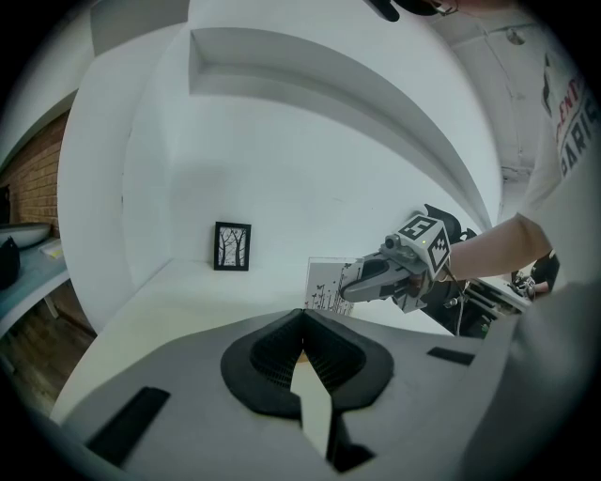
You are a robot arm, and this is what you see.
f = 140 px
1. How far away from the viewer does the point at (230, 134) sit? Measure in cm. Return JSON.
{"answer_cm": 35.0}
2. Please tell me whether the point at (326, 351) or the point at (305, 233) is farther from the camera. Return JSON.
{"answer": "point at (305, 233)"}
3. Looking at this photo, is the point at (256, 129) farther from the camera than the point at (364, 289)? Return JSON.
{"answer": true}
4. What's the depth to the point at (423, 221)? Measure in cm. Return JSON.
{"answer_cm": 19.3}
5. What's the camera's distance to the point at (221, 216)? Measure in cm. Return JSON.
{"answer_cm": 41.0}
